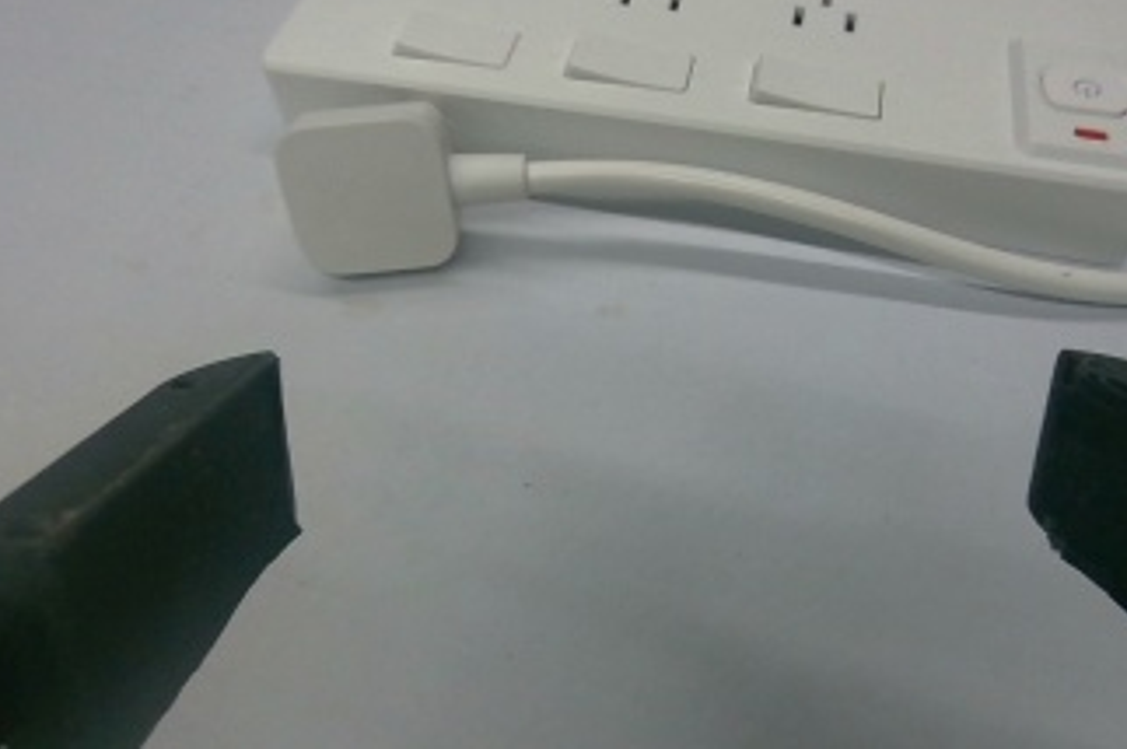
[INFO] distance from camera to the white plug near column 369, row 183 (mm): 164
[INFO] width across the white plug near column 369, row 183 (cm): 3.7
